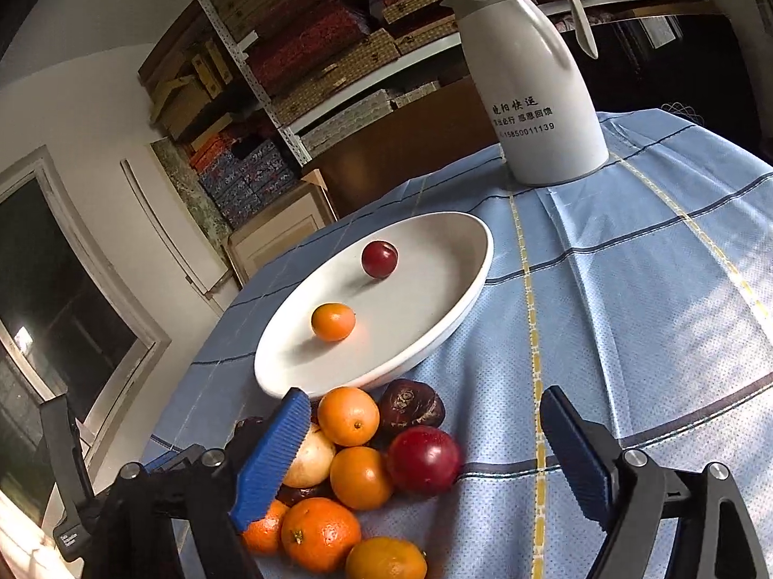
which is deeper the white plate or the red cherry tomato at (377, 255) red cherry tomato
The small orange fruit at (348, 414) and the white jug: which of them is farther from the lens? white jug
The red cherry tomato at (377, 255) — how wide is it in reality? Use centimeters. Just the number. 3.9
